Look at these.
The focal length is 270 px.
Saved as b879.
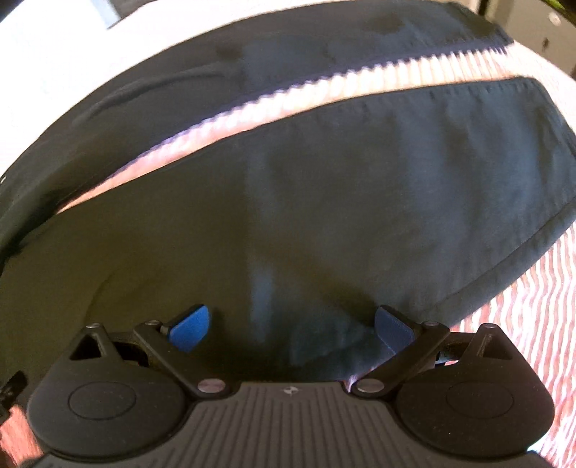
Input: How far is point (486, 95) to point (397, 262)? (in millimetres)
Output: 217mm.
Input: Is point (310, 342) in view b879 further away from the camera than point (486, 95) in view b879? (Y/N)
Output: N.
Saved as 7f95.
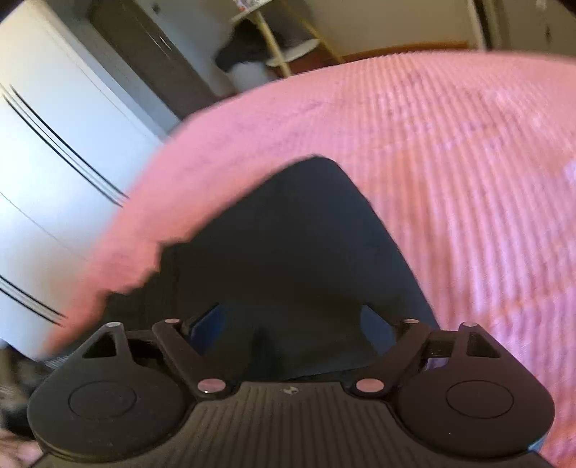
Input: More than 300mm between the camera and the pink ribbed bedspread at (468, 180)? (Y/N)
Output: N.
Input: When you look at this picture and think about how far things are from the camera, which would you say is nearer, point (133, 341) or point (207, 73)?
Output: Point (133, 341).
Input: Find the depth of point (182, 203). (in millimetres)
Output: 430mm.
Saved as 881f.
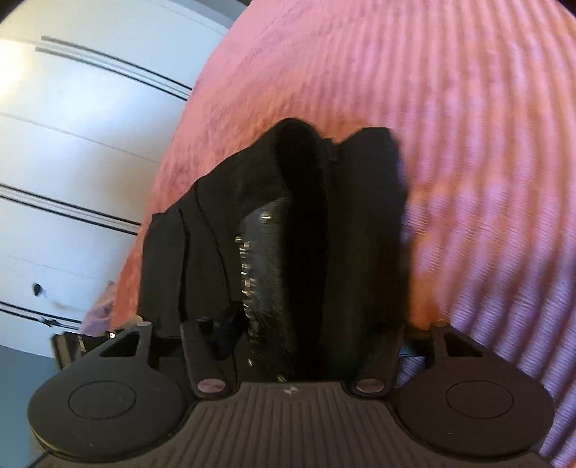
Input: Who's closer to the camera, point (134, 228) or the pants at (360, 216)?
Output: The pants at (360, 216).
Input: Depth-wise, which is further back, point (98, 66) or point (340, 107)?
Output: Point (98, 66).
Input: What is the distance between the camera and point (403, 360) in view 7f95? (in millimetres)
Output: 66mm.
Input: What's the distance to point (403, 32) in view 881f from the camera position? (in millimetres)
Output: 136mm.
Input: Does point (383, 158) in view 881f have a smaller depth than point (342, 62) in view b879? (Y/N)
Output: Y.
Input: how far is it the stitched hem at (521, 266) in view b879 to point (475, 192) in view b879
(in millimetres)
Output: 73mm.
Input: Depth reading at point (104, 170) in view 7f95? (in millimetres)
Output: 1248mm.
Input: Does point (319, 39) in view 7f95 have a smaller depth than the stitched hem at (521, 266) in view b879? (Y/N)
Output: N.
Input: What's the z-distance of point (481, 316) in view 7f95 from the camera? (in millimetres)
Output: 136mm.
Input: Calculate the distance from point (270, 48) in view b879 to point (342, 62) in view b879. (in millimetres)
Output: 90mm.
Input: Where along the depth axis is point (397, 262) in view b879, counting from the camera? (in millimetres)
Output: 171mm.
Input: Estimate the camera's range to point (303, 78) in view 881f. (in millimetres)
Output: 213mm.
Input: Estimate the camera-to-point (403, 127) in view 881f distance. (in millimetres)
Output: 130mm.
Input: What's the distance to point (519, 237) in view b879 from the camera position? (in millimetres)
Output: 163mm.
